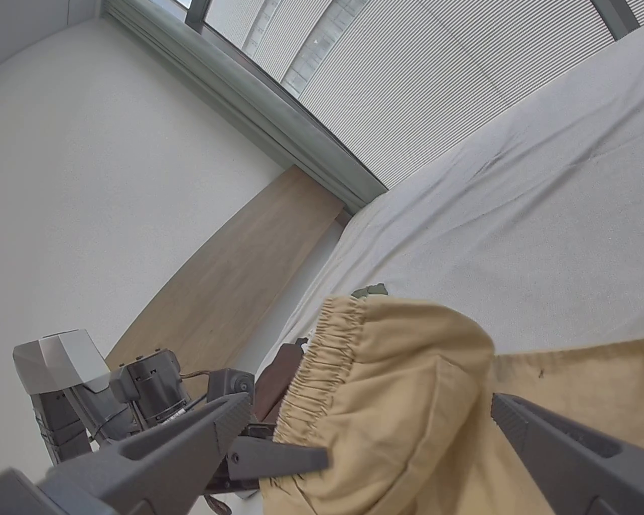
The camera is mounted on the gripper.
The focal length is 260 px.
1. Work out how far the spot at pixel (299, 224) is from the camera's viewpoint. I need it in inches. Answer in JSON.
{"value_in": 53.3}
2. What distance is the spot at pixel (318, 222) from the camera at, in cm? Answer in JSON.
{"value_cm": 141.3}
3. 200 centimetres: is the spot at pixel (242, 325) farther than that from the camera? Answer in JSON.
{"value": false}
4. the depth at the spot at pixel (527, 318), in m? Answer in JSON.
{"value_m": 0.239}
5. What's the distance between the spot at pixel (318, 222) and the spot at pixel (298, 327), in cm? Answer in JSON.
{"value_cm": 66.0}
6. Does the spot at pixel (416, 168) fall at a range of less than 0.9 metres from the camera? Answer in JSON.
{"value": false}
